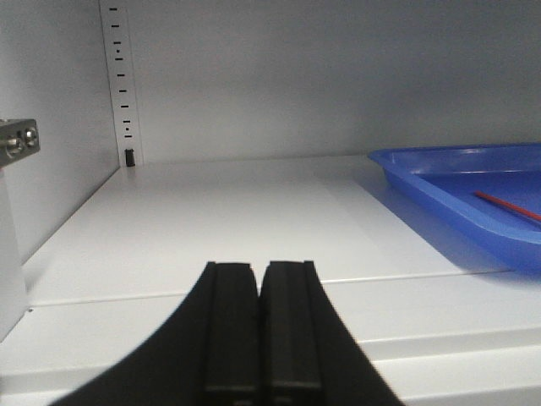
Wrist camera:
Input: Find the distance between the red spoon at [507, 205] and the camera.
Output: 35.0 centimetres
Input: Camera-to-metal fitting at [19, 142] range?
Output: 18.6 centimetres
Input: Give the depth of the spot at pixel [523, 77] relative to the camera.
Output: 60.4 centimetres
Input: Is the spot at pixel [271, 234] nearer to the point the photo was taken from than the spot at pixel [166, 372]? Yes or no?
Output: No
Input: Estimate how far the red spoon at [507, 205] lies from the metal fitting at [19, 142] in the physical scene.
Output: 35.4 centimetres
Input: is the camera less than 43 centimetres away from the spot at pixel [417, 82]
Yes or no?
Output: No
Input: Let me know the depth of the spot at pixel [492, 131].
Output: 62.0 centimetres
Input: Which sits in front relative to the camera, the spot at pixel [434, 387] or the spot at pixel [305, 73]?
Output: The spot at pixel [434, 387]
